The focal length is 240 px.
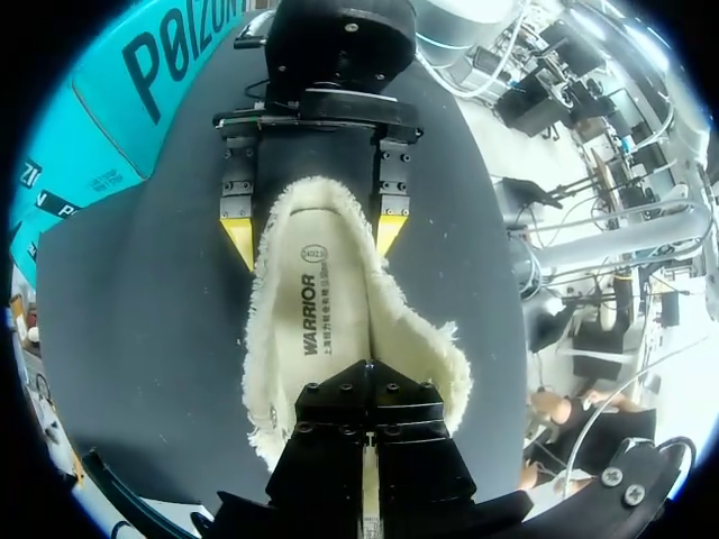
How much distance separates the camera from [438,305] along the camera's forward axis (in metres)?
0.200

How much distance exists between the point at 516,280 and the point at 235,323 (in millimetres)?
282

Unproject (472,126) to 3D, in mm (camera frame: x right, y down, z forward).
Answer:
(728, -1054, 1299)

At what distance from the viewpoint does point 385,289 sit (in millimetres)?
130

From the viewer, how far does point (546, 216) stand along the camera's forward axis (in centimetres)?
94.4

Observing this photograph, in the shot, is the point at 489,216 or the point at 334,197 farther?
the point at 489,216

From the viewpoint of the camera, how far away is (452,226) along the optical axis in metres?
0.215

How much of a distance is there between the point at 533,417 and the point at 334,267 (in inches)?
63.85

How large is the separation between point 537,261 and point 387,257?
0.899m

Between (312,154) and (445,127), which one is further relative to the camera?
(445,127)

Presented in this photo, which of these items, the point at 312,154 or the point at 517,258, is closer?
the point at 312,154

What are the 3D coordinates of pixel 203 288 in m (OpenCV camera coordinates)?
(-0.123, 0.008, 0.147)

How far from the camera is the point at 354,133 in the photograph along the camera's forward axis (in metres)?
0.199

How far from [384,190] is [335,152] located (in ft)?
0.279

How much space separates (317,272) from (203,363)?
11.5 centimetres

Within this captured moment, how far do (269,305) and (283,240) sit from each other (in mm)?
44

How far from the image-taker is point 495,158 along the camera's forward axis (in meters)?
1.312

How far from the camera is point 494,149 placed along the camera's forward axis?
4.363ft

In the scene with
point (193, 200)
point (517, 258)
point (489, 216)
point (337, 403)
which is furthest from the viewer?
point (517, 258)

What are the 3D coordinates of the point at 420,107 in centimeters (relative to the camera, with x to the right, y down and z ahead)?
(6.4, -20.8, 23.1)

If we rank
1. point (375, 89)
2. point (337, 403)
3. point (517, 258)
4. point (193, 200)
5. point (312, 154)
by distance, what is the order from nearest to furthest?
point (337, 403)
point (375, 89)
point (193, 200)
point (312, 154)
point (517, 258)

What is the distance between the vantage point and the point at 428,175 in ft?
0.708

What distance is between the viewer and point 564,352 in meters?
1.357
